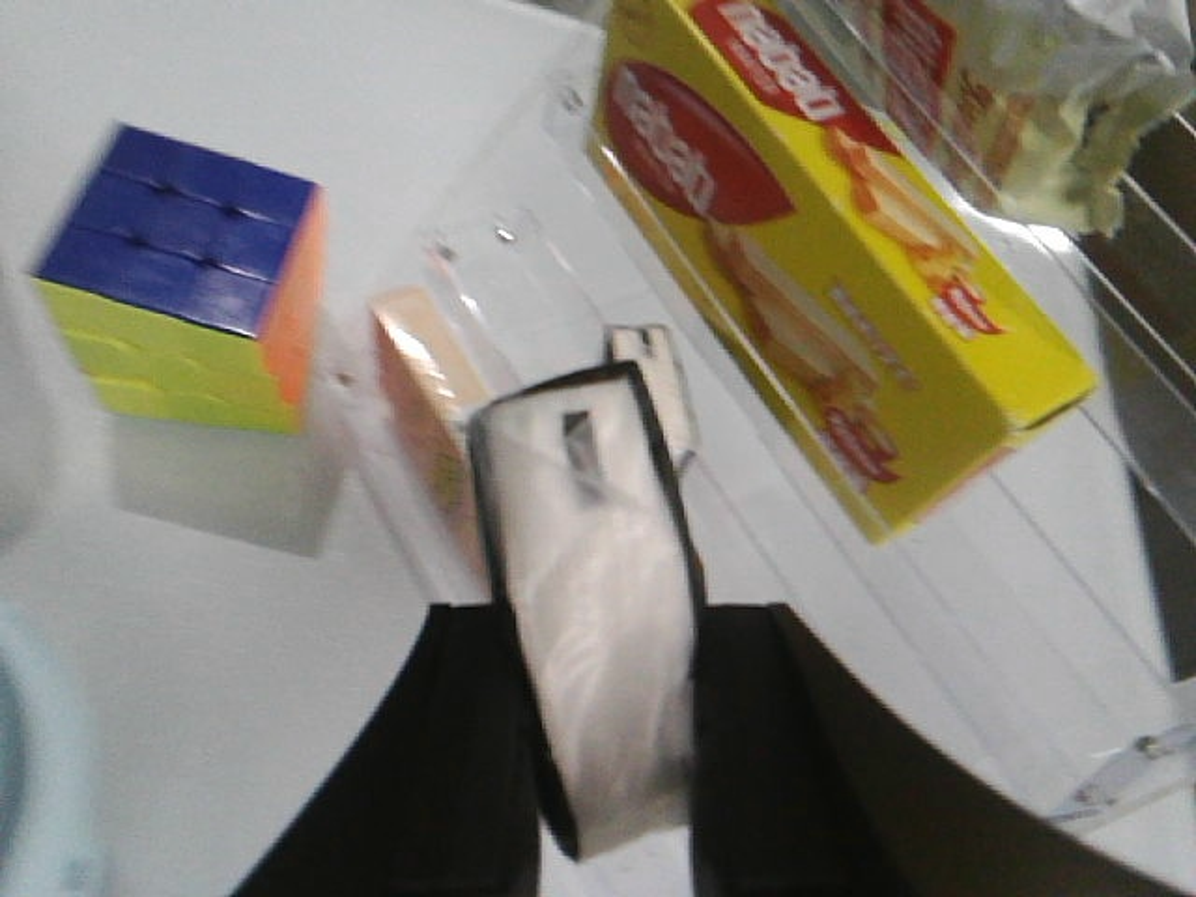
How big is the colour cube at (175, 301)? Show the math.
Physical size ≈ 12.5 cm
Opposite edges: (160, 418), (196, 146)
Apparent size = √((196 - 160)² + (418 - 146)²) = 274 px
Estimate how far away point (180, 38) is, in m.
0.556
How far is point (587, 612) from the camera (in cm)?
10.3
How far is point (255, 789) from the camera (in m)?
0.376
